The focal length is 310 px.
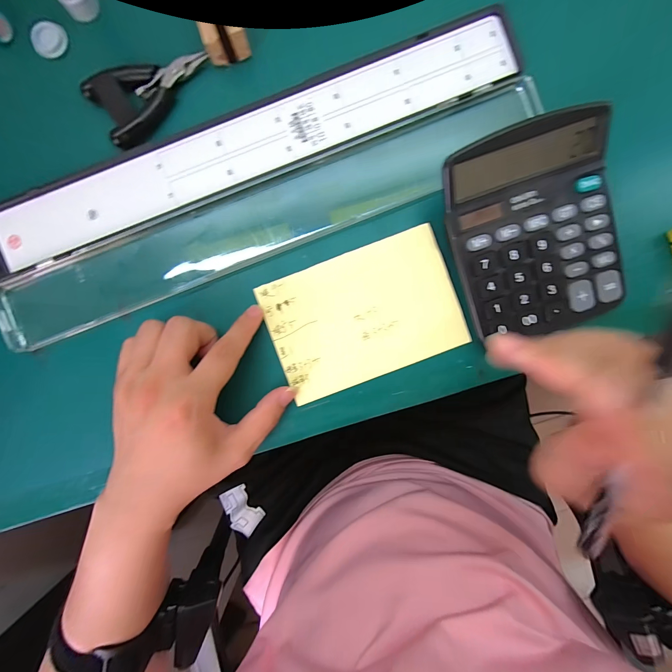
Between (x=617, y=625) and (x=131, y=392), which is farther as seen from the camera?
(x=617, y=625)

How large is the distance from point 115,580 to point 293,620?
14.7 cm

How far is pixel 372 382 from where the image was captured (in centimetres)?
25.3

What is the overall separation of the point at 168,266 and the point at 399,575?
1.018ft

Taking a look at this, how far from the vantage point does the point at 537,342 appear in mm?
165

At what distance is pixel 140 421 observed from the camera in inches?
8.10

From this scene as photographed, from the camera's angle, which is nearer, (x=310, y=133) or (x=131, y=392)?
(x=131, y=392)

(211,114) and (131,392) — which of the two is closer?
(131,392)

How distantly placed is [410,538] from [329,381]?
15.7 cm

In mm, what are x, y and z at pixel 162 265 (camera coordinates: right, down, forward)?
(-139, -57, 250)

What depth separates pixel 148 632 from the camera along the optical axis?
23.5 centimetres

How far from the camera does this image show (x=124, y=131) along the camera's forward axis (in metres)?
0.24

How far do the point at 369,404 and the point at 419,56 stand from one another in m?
0.28

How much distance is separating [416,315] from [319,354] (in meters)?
0.09

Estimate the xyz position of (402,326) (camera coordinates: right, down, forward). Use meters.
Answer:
(0.054, -0.007, 0.254)

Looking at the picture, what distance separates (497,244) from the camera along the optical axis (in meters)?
0.23

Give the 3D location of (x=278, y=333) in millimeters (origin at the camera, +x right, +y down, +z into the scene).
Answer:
(-47, -2, 253)

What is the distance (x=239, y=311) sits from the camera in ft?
0.84

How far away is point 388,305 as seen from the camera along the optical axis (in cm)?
25.4

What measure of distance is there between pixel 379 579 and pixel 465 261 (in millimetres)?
261

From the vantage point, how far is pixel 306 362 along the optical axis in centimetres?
25.4
